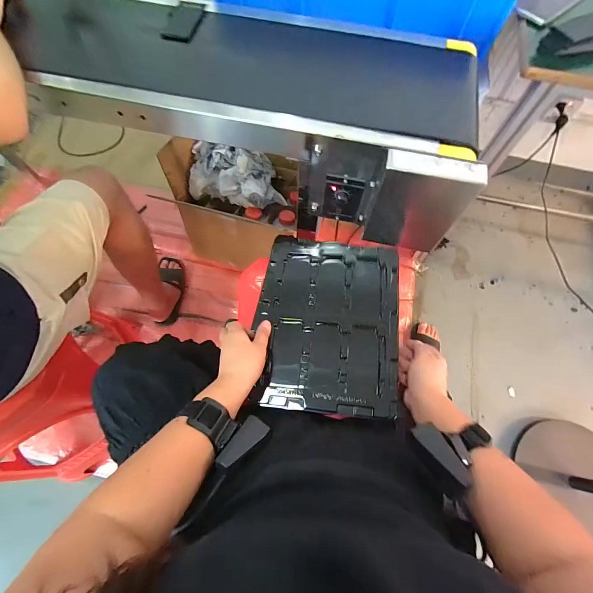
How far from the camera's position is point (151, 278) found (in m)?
0.93

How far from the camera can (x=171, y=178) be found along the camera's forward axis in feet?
2.85

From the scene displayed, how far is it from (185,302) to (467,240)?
1131 millimetres

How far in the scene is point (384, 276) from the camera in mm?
511

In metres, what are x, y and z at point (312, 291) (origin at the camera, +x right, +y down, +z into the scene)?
(0.027, -0.008, 0.517)

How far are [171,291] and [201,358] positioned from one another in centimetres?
54.8

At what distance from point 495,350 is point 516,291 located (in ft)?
0.83

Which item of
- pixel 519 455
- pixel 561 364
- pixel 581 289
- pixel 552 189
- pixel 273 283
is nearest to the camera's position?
pixel 273 283

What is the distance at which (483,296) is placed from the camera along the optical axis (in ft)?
3.82

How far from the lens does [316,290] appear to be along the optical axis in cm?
51.9

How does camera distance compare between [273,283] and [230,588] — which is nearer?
[230,588]

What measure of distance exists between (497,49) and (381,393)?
1235 millimetres

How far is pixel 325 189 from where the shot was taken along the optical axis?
48.6 centimetres

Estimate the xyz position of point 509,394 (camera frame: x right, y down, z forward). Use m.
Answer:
(0.716, 0.329, 1.035)

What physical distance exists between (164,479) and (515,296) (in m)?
1.30

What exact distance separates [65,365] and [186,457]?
1.467 feet

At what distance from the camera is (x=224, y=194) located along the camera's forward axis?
91.8cm

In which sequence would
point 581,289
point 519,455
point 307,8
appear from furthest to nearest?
point 581,289
point 519,455
point 307,8

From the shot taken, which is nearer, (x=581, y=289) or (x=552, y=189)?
(x=581, y=289)

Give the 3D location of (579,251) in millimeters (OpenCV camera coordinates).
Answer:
(1104, -177, 1202)

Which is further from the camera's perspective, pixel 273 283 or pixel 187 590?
pixel 273 283

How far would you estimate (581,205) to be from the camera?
1.34 m

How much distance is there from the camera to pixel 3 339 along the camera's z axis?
1.444 ft
